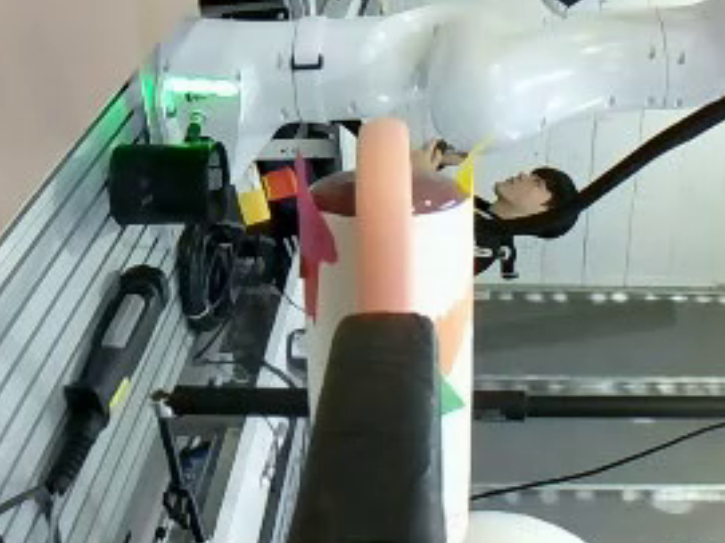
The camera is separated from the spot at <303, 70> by 100cm.
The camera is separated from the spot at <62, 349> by 77cm.
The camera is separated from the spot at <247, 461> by 112cm.
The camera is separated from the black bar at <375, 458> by 12cm.
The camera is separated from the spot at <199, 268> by 108cm.
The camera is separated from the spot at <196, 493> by 106cm.
